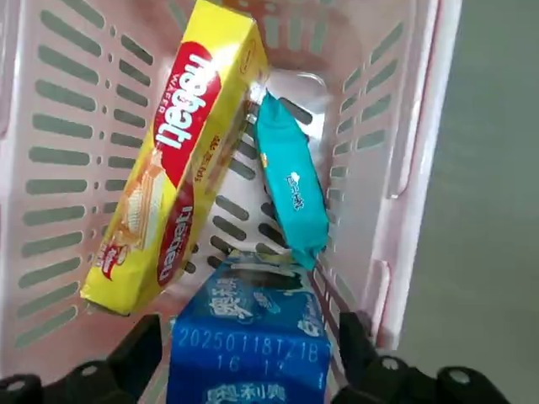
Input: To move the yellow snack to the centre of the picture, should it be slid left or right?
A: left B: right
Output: B
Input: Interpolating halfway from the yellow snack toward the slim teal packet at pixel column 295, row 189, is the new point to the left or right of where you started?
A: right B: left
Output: A
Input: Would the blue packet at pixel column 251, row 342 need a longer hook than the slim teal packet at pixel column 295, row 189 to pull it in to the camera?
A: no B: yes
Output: A
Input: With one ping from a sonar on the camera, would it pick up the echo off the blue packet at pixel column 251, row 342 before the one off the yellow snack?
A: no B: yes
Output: B
